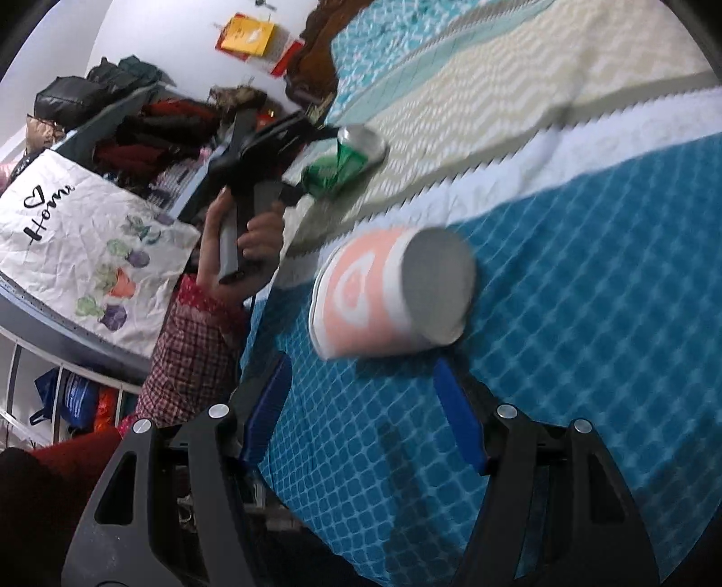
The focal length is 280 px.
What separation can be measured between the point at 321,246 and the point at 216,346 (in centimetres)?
15.7

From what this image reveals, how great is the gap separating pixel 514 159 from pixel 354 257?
0.382 ft

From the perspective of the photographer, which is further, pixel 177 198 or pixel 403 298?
pixel 177 198

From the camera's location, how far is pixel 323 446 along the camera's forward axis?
0.17 meters

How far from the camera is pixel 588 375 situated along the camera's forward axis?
0.07 m

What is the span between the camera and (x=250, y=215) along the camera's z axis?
0.26 meters

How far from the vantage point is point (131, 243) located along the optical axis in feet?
2.54

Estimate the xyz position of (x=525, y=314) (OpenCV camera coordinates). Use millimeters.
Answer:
(70, 10, 104)

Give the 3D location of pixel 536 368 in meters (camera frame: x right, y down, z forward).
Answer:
(0.069, 0.030, 0.091)

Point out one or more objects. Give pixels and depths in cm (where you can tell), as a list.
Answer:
- white bag (81, 244)
- pink-and-white paper cup (384, 294): 10.9 cm
- blue checked cover (586, 316): 8.1 cm

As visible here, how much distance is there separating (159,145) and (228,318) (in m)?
1.68

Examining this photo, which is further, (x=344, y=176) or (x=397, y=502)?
(x=344, y=176)

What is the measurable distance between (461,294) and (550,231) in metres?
0.05

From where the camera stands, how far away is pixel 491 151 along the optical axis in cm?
15.7

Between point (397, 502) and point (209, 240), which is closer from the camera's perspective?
point (397, 502)

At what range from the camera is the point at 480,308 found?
0.12 meters

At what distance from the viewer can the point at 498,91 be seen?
175 millimetres

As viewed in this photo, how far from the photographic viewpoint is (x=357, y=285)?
0.12m
